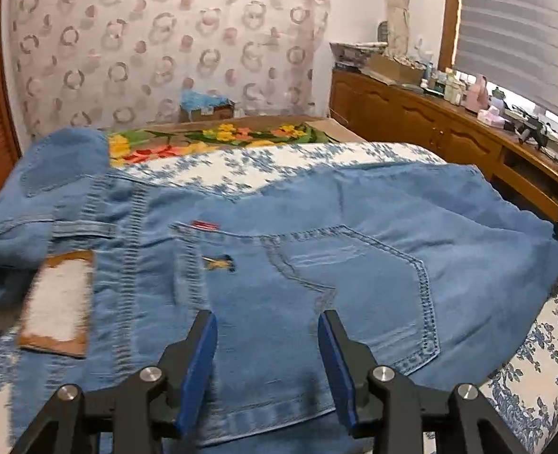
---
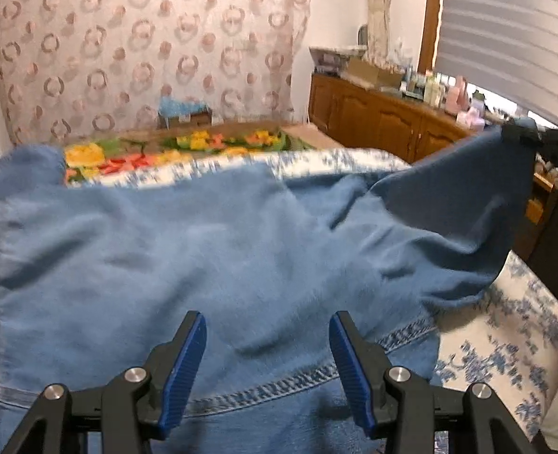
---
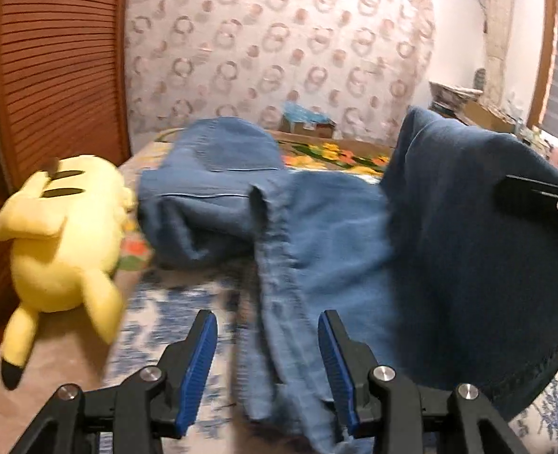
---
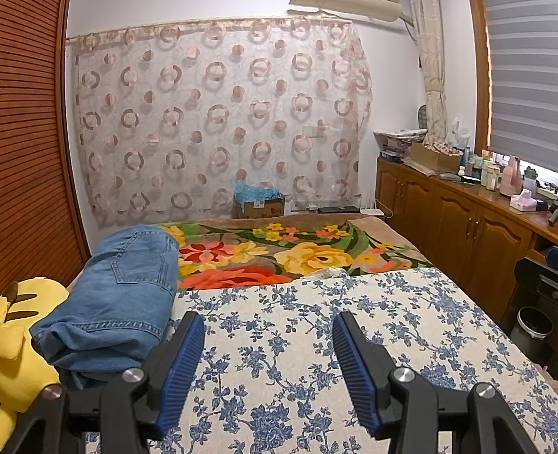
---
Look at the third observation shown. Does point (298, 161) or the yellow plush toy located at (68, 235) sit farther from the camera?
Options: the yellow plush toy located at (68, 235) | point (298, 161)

point (298, 161)

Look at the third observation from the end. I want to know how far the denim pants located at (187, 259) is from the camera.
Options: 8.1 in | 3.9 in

8.1 in

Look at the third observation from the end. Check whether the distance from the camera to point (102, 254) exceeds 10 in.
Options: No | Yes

No

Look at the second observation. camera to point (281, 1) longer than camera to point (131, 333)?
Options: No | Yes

Yes

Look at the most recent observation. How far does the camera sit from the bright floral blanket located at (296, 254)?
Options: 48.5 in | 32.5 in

48.5 in

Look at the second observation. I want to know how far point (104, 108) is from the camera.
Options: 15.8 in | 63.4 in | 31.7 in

63.4 in

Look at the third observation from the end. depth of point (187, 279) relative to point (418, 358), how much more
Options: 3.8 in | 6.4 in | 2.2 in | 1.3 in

1.3 in

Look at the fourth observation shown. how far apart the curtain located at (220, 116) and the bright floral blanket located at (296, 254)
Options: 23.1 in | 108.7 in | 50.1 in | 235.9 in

50.1 in

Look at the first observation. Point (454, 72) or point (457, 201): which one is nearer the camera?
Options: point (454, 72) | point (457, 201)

point (457, 201)

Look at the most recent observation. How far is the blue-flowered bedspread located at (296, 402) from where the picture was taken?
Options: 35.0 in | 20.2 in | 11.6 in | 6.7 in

11.6 in

